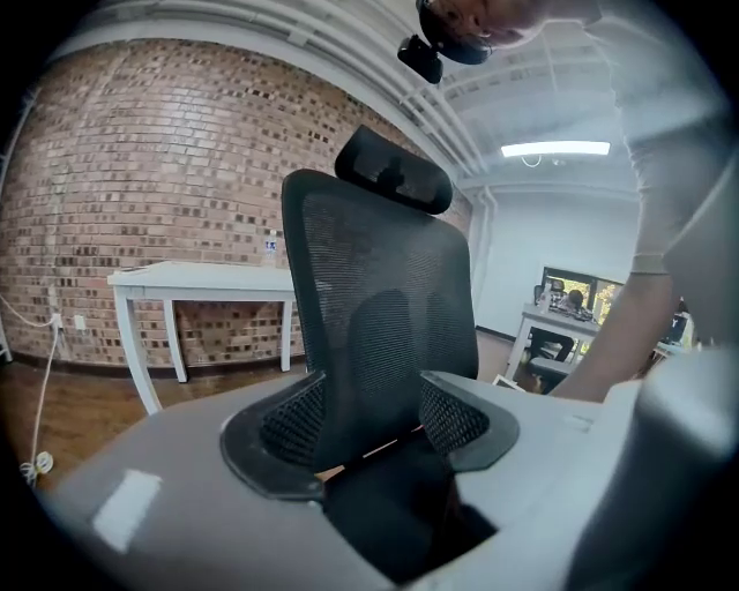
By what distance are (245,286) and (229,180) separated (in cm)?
79.0

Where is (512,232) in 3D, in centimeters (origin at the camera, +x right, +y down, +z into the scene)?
(232.7, -96.2, 233.0)

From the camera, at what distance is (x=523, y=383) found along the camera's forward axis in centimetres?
122.4

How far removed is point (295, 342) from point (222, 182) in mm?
1160

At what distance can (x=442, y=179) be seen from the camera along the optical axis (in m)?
0.427

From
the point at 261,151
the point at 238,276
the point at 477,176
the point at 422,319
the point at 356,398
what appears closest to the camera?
the point at 356,398

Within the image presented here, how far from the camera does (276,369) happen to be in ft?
3.693

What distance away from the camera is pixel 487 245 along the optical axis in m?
2.545

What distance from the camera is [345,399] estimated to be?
0.232 meters

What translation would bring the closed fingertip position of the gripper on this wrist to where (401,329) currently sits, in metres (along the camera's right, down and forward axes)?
(0.046, 0.016, 0.194)

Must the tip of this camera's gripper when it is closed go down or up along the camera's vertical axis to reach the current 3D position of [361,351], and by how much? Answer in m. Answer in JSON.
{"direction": "down", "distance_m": 0.040}

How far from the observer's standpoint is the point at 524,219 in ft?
7.143

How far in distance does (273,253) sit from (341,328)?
0.840 metres

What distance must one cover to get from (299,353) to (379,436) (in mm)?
1173

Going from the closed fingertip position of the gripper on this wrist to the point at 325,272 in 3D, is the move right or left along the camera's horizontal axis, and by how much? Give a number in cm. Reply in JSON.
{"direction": "left", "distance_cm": 7.6}

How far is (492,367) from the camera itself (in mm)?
1521

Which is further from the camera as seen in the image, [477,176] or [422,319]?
[477,176]

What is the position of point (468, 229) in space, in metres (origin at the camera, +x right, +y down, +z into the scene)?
(1.811, -1.151, 2.898)

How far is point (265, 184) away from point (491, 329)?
3425mm

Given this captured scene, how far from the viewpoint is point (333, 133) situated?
1050 millimetres

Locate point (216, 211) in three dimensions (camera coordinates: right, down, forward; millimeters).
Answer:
(-878, -451, 748)

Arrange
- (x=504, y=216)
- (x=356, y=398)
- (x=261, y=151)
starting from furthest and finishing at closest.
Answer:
1. (x=504, y=216)
2. (x=261, y=151)
3. (x=356, y=398)

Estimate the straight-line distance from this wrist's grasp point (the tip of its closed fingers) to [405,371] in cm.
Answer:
21.2

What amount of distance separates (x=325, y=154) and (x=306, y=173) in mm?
1156

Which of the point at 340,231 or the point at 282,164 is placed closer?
the point at 340,231

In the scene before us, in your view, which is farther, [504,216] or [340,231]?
[504,216]

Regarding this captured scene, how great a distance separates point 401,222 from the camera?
0.374m
